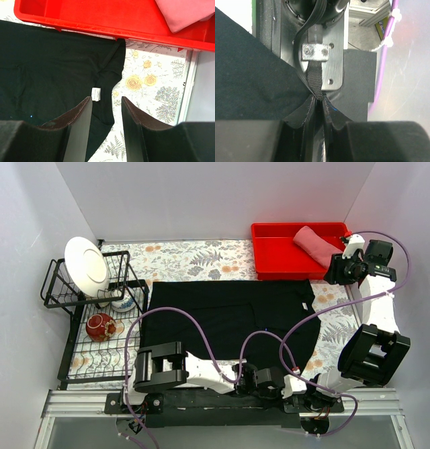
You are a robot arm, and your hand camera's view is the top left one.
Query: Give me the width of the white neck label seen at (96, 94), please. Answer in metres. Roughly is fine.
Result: I'd estimate 0.02 m.
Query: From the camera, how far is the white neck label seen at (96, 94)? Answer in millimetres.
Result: About 318 mm.
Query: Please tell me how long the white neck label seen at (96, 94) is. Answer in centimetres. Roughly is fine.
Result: Estimated 3 cm.
